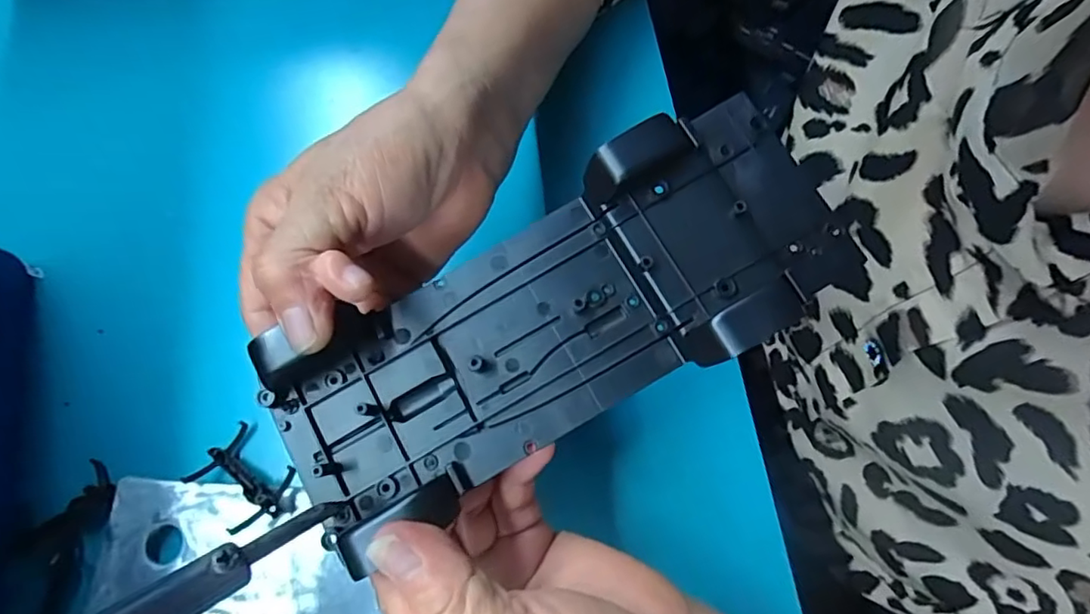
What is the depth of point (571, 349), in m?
0.177
